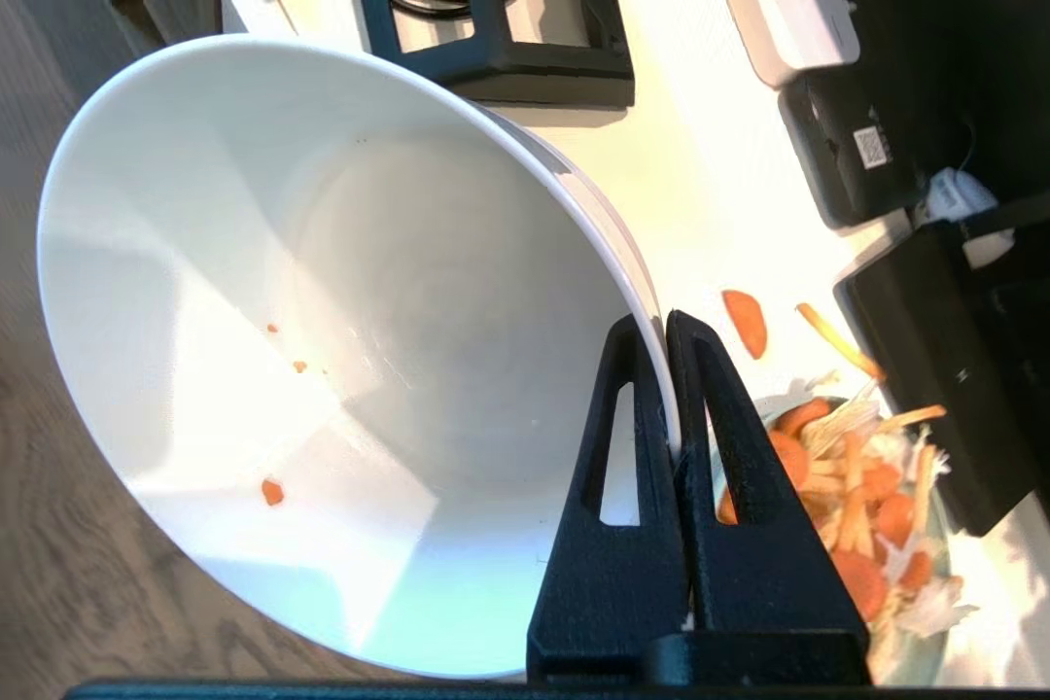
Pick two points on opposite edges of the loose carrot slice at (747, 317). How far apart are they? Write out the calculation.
True span ≈ 4.1 cm
Edge pixels: (734, 290), (764, 351)
Span in the image = sqrt((764 - 734)^2 + (351 - 290)^2) = 68 px
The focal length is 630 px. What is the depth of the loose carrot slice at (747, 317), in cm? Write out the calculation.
Depth = focal length * true span / span in the image = 630 * 4.1 / 68 = 38.0 cm
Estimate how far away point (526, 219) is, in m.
0.145
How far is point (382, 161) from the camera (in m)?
0.142
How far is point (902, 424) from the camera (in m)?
0.370
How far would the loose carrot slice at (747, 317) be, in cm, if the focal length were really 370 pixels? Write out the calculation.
Depth = focal length * true span / span in the image = 370 * 4.1 / 68 = 22.3 cm
